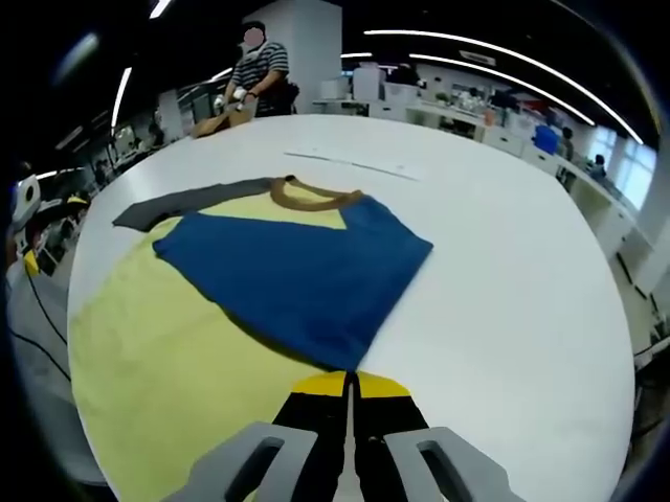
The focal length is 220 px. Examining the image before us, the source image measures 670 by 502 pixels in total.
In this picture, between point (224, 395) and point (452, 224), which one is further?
point (452, 224)

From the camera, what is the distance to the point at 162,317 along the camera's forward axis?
14.8cm

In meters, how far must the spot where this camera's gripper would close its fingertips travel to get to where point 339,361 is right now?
0.016

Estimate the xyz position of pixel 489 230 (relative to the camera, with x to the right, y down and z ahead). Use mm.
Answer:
(183, -50, 240)

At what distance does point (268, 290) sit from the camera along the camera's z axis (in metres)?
0.166

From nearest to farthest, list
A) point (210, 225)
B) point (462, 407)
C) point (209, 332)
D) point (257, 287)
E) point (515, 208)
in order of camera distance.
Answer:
point (462, 407) → point (209, 332) → point (257, 287) → point (210, 225) → point (515, 208)

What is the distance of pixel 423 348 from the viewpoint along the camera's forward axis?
0.142 metres

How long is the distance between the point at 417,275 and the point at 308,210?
0.469 feet

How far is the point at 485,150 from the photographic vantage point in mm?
563

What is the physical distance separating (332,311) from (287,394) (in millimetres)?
66

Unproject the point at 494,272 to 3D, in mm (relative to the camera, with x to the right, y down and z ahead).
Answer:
(151, 3, 190)

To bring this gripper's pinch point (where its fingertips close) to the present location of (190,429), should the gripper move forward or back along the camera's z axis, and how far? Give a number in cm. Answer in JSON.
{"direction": "back", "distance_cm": 3.7}

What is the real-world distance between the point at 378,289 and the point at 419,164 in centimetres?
32.9

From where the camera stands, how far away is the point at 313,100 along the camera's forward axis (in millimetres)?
2051

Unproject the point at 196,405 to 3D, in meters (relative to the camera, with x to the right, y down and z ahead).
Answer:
(-0.101, 0.091, 0.103)

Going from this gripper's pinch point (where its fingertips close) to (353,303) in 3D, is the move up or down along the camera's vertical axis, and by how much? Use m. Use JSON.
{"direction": "up", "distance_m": 0.031}

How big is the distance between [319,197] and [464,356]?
0.787 feet

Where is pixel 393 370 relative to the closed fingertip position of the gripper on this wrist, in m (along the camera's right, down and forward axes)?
(0.019, 0.010, 0.004)

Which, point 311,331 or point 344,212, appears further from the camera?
point 344,212

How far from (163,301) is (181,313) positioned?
3.4cm

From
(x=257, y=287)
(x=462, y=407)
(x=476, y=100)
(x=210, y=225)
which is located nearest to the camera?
(x=462, y=407)

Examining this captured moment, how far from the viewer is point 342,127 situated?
63.8 cm

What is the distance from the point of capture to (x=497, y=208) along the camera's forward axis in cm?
28.2

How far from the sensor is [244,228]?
8.77 inches

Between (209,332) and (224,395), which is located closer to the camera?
(224,395)

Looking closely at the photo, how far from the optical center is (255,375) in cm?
12.3

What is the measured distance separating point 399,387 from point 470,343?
0.089 m
